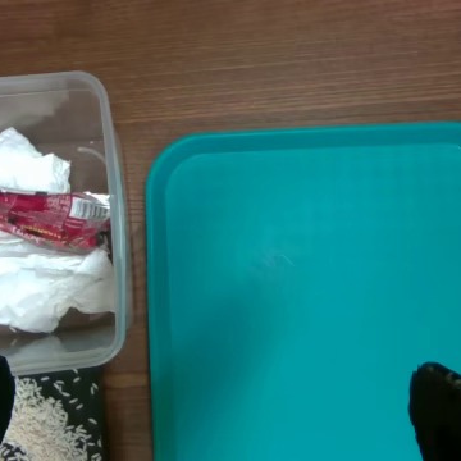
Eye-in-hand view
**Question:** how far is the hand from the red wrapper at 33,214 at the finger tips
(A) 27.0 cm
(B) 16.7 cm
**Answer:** (A)

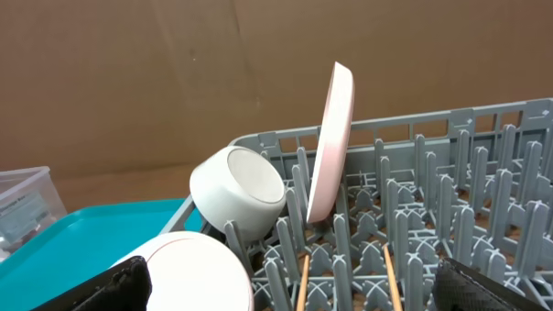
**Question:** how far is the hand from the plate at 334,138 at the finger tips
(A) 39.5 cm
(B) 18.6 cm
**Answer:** (B)

